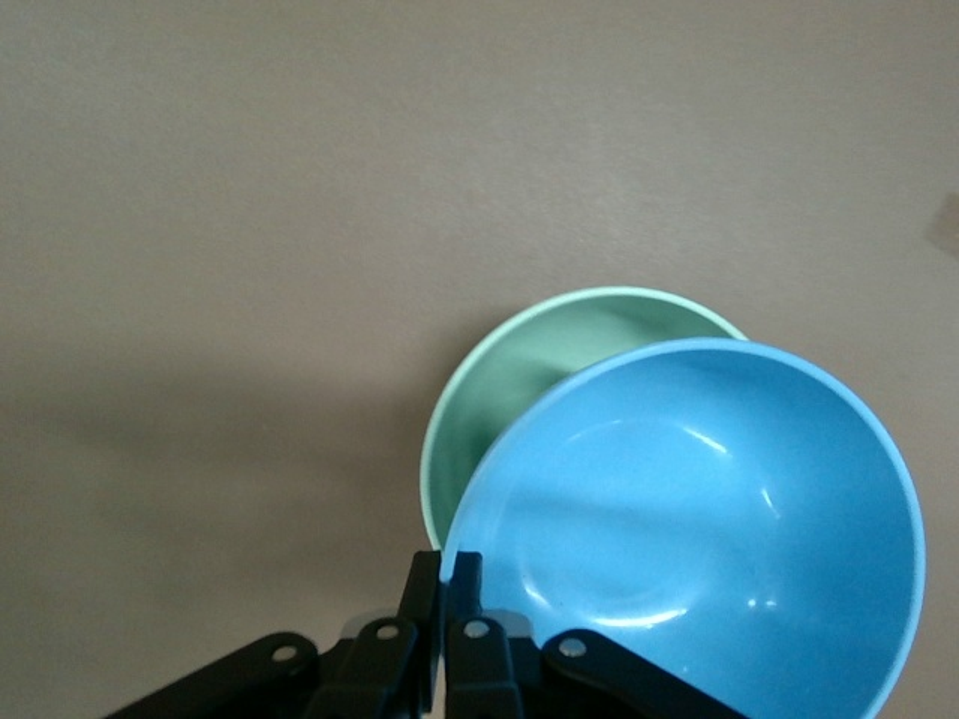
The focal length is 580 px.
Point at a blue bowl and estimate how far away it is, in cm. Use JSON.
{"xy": [700, 502], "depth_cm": 18.6}
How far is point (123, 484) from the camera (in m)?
0.244
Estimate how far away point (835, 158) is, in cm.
25.0
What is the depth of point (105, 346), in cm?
23.7
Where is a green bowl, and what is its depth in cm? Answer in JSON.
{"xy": [577, 328], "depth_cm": 22.7}
